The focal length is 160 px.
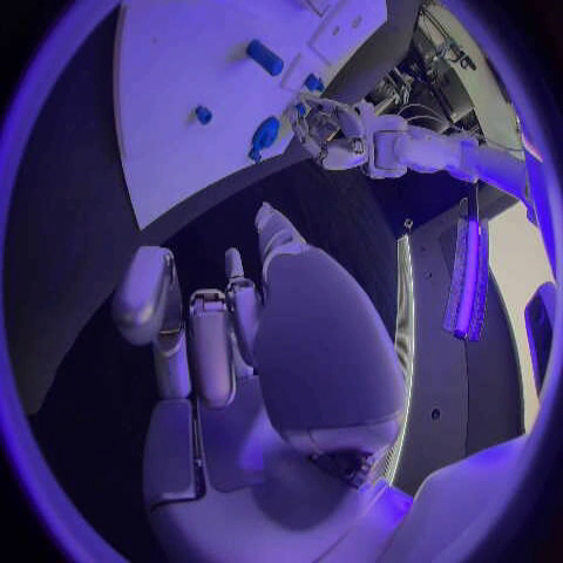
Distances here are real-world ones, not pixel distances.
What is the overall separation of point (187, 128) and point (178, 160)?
0.037 m

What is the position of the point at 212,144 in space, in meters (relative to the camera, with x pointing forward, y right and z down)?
(0.176, -0.088, -0.150)

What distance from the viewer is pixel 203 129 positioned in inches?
5.50

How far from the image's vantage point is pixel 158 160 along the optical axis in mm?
120

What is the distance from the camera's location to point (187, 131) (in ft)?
0.406

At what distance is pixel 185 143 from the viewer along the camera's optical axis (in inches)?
5.34

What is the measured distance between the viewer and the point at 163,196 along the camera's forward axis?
0.559ft

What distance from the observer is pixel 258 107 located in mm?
177

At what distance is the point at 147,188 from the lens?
0.133m

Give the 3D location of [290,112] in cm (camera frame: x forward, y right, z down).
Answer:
(23.2, 2.5, -25.5)

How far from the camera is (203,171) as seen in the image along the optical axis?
207mm

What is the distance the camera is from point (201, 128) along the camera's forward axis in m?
0.136

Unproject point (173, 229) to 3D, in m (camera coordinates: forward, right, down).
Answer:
(0.266, -0.206, -0.082)

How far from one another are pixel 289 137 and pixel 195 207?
0.909 feet

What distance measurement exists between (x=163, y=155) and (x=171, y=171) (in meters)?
0.031
